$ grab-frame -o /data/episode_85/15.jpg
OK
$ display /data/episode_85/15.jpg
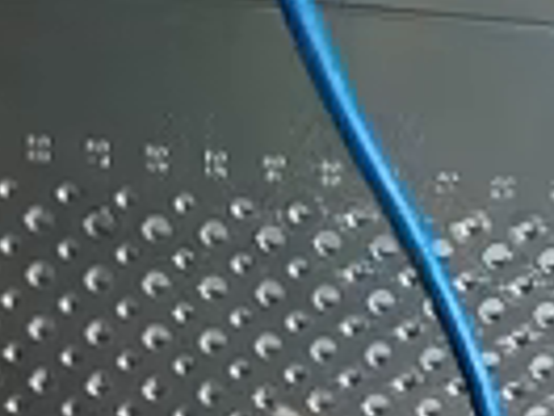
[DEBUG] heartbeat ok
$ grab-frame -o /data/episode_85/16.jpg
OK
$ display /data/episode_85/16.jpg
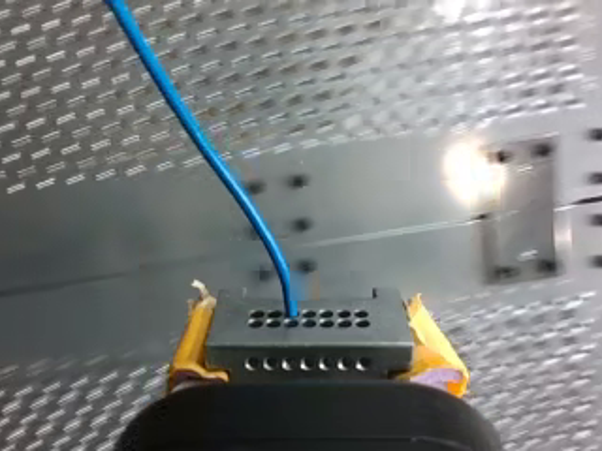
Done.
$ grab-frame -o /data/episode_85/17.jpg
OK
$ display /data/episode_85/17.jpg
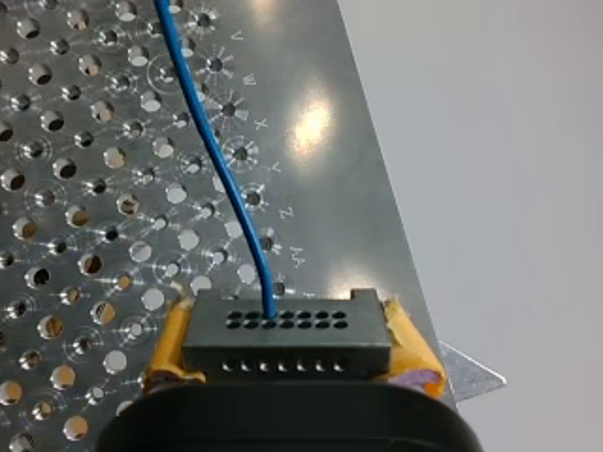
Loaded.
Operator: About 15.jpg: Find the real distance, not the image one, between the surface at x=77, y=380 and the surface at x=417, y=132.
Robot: 0.155 meters
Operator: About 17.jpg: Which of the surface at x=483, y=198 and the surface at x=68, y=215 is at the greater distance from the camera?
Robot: the surface at x=483, y=198
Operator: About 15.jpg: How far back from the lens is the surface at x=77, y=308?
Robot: 0.472 meters
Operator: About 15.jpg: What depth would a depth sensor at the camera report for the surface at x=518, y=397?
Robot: 0.451 meters
